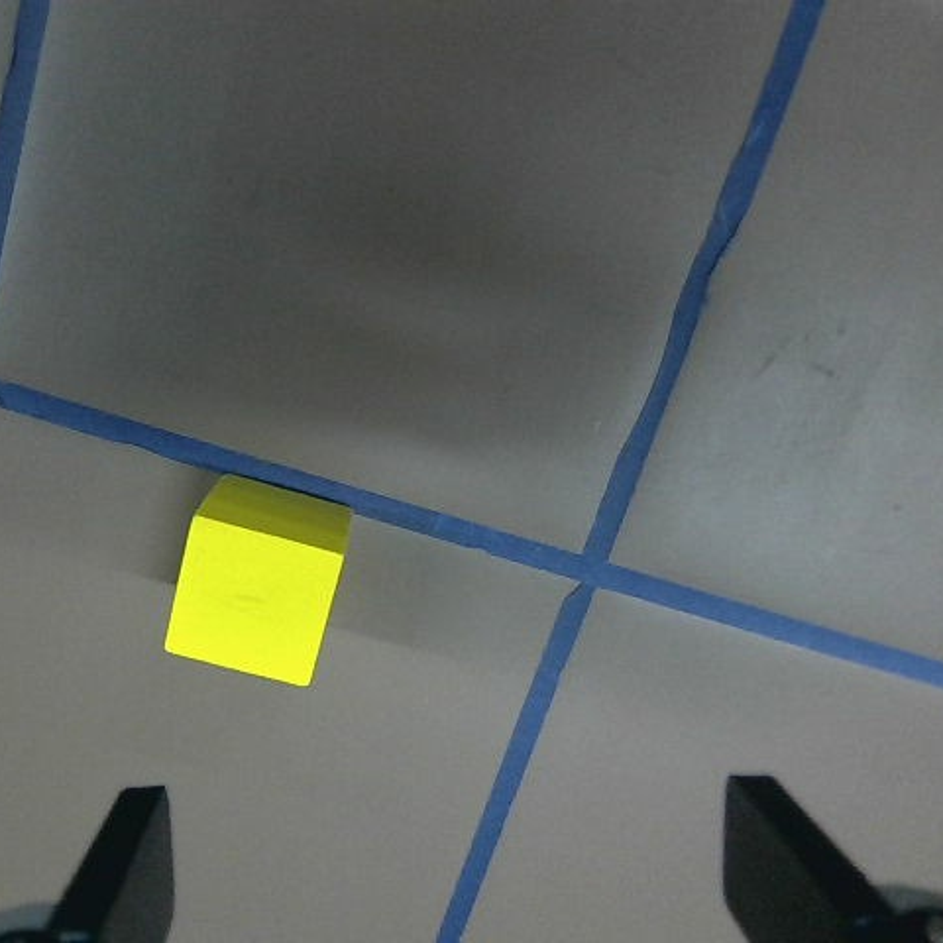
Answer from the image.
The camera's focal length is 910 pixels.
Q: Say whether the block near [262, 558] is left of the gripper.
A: Yes
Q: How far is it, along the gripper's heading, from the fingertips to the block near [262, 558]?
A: Around 115 mm to go.
